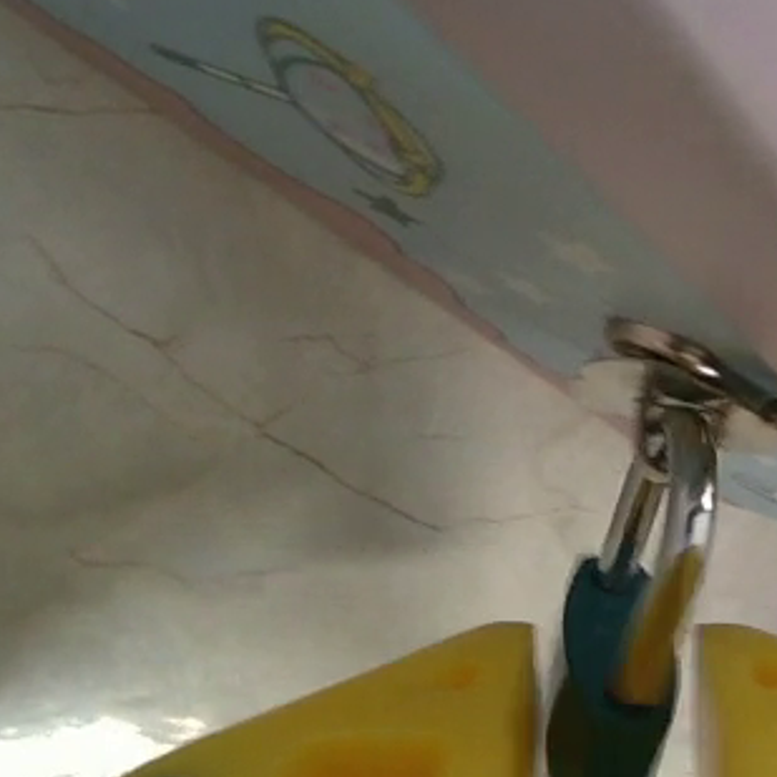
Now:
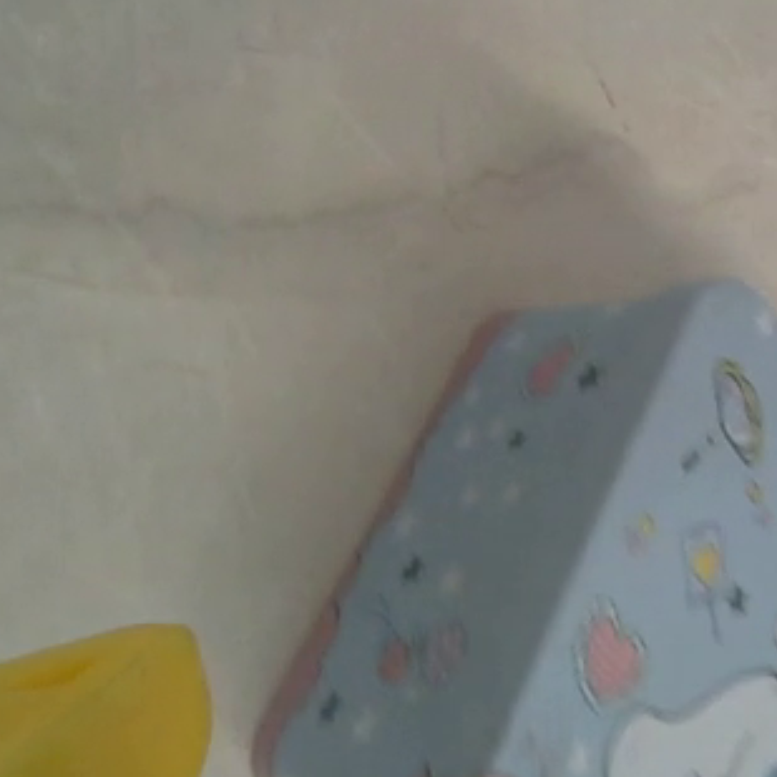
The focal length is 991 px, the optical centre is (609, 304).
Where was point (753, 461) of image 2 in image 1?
out of view
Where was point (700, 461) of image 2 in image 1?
out of view
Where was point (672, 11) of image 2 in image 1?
out of view
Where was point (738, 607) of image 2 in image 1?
out of view
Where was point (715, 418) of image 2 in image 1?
out of view
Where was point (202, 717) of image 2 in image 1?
on the gripper
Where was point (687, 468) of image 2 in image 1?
out of view
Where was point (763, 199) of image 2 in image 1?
out of view
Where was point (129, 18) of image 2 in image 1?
out of view
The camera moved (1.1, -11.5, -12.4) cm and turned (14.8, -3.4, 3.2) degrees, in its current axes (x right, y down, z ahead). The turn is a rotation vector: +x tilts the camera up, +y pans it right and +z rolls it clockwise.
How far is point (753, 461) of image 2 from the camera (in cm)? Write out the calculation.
Match in image 1: out of view, so can't triangulate
Estimated depth ~ 20.1 cm
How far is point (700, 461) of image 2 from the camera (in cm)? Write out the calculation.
Match in image 1: out of view, so can't triangulate
Estimated depth ~ 19.0 cm
